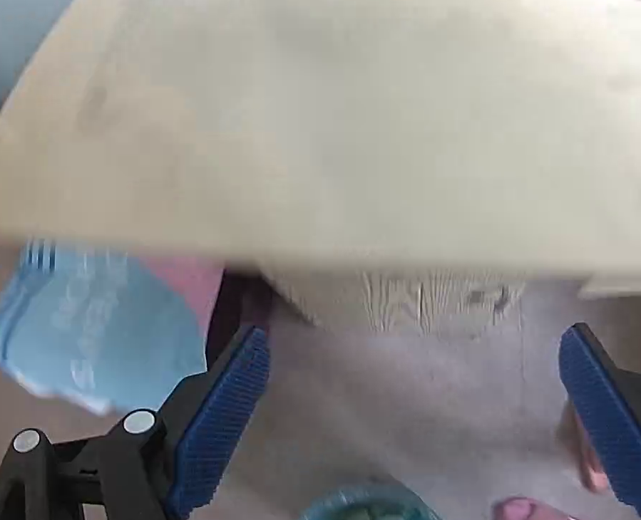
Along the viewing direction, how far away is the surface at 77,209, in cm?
26.7 centimeters.

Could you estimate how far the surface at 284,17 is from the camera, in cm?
31.3 centimeters.

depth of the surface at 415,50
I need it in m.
0.276 meters.

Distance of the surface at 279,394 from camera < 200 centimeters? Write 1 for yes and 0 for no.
1

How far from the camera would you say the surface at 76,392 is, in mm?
522 millimeters.

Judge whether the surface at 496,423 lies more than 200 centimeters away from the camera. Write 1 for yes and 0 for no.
0

